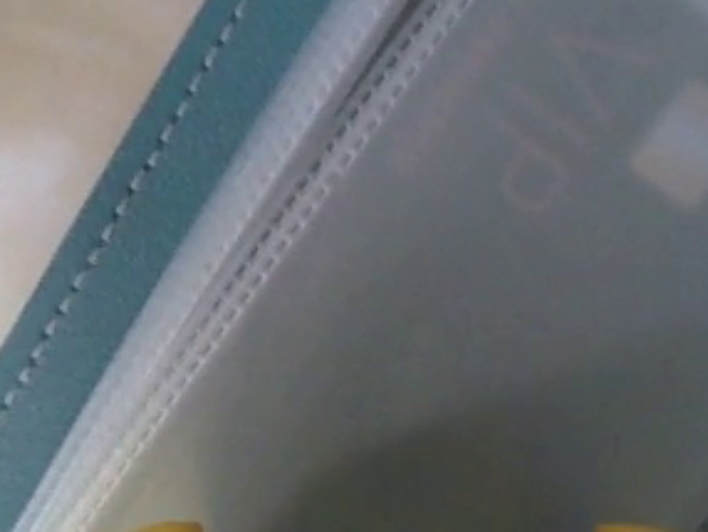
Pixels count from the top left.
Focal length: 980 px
Find the real distance, not the image one, between the frosted sleeves located at (x=347, y=157) and the surface at (x=397, y=510). [cm] Round it.
Around 4 centimeters

how far away is the frosted sleeves located at (x=347, y=157) from the camera in this shot
[cm] Round it.
Around 9 centimeters

Report the point-to-point distance between the card located at (x=592, y=246) and the surface at (x=268, y=320). [cm] Round it.
Around 3 centimeters

Camera-to-surface at (x=367, y=139) range, in cm? Round it.
Around 9 centimeters

What's the camera's distance to the card located at (x=592, y=246), in cm? Round it.
Around 10 centimeters

Say the depth of the surface at (x=397, y=528). [cm] Round it.
Around 10 centimeters

how far is the surface at (x=397, y=528) from the surface at (x=684, y=43) in real life
[cm] Round it.
Around 6 centimeters

Distance, the surface at (x=538, y=154) to the surface at (x=167, y=238), in cm? Round it.
Around 4 centimeters

